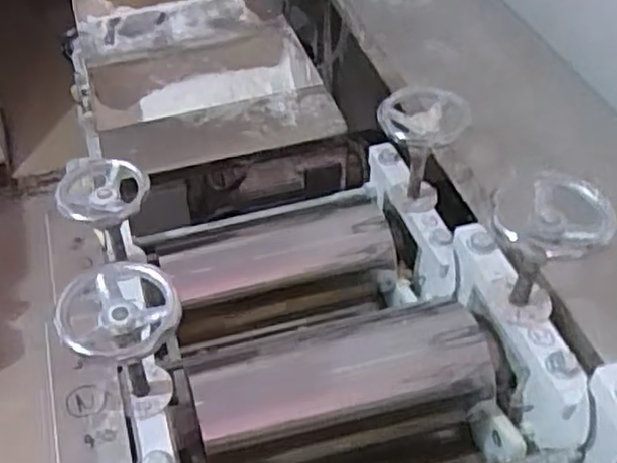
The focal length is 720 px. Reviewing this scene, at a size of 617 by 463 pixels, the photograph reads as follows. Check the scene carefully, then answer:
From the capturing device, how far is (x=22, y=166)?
211.1 centimetres

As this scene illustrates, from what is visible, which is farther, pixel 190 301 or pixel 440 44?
pixel 440 44

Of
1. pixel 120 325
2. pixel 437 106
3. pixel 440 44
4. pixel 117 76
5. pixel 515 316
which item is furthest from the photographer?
pixel 117 76

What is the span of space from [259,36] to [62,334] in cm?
69.1

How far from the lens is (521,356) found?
0.56m

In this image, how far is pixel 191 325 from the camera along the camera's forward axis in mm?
683

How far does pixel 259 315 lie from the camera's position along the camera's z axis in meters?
0.70

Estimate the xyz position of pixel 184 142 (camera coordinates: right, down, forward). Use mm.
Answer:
(-144, -102, 819)

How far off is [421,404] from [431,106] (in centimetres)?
27.0

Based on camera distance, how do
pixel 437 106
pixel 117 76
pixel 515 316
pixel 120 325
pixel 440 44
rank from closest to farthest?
pixel 120 325
pixel 515 316
pixel 437 106
pixel 440 44
pixel 117 76

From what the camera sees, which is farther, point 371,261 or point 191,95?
point 191,95

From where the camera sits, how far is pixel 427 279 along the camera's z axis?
2.353ft

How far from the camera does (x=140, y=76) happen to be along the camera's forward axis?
3.242ft

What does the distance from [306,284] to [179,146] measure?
234mm

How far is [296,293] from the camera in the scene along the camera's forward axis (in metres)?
0.71

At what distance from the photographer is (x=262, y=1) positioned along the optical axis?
1047 millimetres

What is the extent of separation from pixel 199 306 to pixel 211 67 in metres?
0.47

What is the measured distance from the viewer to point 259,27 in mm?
1017

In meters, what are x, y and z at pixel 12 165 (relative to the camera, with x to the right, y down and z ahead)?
(-0.885, -0.201, 2.066)

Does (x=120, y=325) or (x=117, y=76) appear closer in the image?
(x=120, y=325)

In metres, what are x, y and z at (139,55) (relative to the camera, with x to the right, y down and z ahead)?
(-0.231, -0.238, 0.966)

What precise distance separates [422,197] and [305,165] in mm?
184
